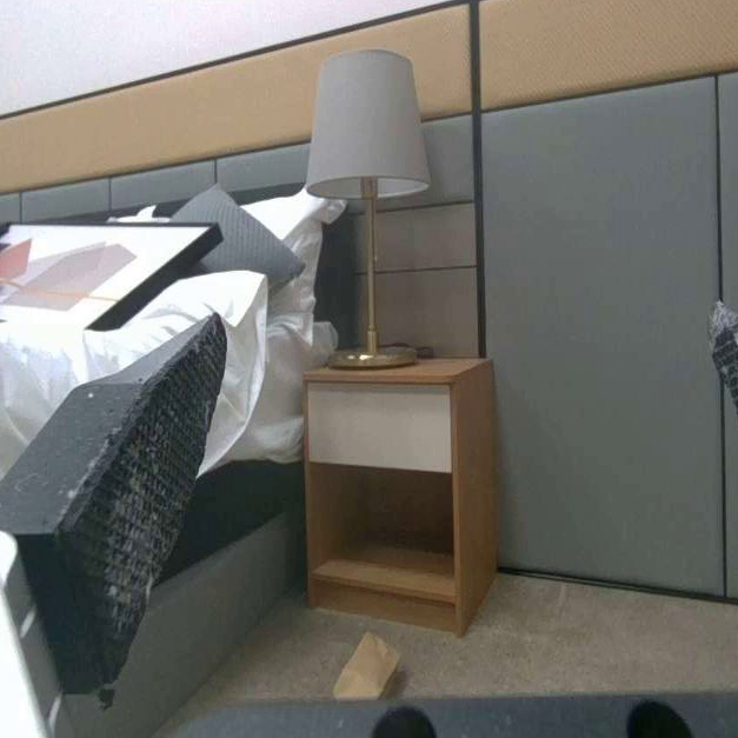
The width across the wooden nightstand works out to 47 centimeters.
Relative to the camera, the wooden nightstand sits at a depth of 138 centimeters.
